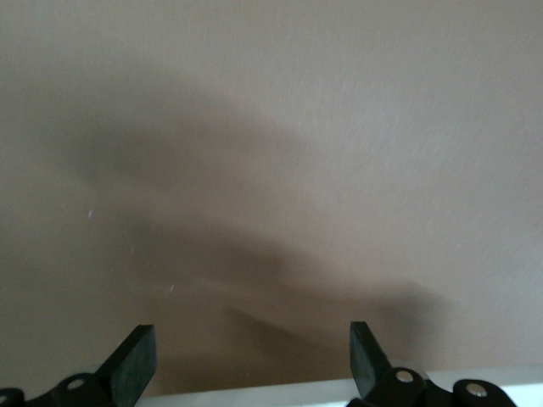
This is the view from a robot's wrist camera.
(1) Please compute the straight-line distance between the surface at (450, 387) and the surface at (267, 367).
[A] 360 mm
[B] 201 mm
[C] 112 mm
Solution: [C] 112 mm
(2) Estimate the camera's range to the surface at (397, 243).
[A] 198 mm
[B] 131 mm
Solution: [A] 198 mm
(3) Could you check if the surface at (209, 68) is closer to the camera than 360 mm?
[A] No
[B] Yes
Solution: [B] Yes
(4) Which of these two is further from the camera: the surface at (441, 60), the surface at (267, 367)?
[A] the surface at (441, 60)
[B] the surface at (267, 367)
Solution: [B] the surface at (267, 367)
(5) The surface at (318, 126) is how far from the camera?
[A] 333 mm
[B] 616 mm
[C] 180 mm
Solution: [C] 180 mm
